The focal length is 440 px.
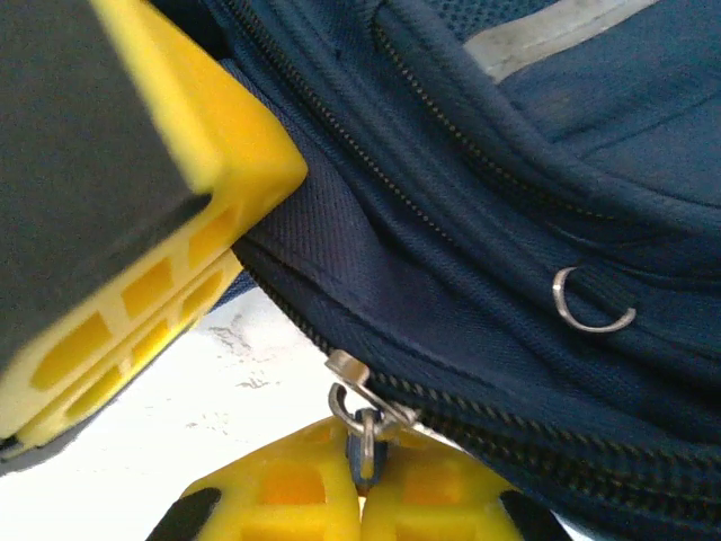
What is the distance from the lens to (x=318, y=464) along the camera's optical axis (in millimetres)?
71

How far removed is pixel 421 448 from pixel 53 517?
6.36 inches

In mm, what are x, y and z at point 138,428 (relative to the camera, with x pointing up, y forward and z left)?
(-58, 165, 83)

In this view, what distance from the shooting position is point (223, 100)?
0.06 m

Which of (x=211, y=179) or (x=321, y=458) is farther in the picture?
(x=321, y=458)

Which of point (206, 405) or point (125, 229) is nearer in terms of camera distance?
point (125, 229)

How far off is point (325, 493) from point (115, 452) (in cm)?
13.7

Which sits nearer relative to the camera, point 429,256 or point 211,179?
point 211,179

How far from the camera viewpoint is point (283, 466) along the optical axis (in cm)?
7.1

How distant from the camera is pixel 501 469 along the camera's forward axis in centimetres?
6.9

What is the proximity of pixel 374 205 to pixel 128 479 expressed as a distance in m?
0.14

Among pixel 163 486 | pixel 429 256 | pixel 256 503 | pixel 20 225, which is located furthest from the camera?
pixel 163 486

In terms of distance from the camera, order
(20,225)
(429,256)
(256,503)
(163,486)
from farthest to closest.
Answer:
1. (163,486)
2. (429,256)
3. (256,503)
4. (20,225)

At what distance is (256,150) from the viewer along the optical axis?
0.06m

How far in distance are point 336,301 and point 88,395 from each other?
0.04m

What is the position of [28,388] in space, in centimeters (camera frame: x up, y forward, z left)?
(-1.1, 4.3, 3.3)

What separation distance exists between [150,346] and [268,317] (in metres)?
0.10

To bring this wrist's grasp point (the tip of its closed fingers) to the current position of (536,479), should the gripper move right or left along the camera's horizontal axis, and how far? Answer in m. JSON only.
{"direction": "right", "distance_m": 0.027}

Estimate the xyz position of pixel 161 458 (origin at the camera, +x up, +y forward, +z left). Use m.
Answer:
(-0.067, 0.161, 0.073)

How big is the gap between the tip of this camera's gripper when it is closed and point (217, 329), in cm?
9.4

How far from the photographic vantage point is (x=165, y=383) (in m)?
0.17

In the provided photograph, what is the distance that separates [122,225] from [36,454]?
0.130 feet

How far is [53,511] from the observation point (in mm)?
162

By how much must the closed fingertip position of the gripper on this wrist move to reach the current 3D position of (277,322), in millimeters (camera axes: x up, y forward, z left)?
(18, 73, 31)

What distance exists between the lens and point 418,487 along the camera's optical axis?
0.228 feet

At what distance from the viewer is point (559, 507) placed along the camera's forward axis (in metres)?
0.07

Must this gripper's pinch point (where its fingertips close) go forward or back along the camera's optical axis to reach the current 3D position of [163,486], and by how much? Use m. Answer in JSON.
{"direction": "forward", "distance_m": 0.066}
